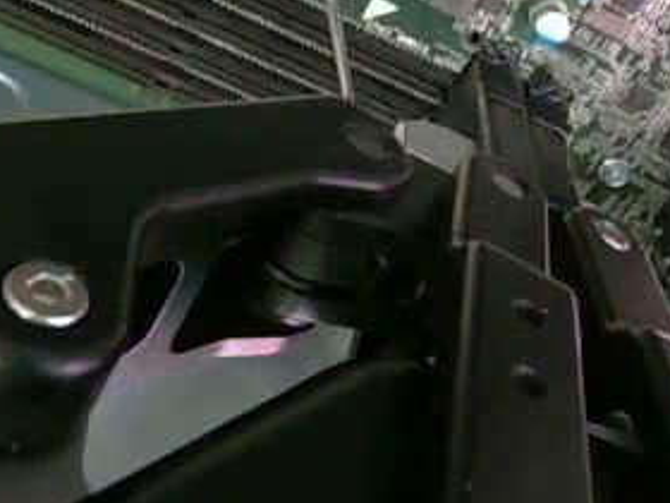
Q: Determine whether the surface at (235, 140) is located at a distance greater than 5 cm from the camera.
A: yes
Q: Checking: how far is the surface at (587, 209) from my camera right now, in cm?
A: 12.5 cm
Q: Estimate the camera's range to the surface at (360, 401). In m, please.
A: 0.083 m
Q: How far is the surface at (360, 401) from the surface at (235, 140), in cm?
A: 3.3 cm
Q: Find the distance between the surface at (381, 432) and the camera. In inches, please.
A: 3.2 in
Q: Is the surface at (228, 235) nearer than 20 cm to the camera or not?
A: yes
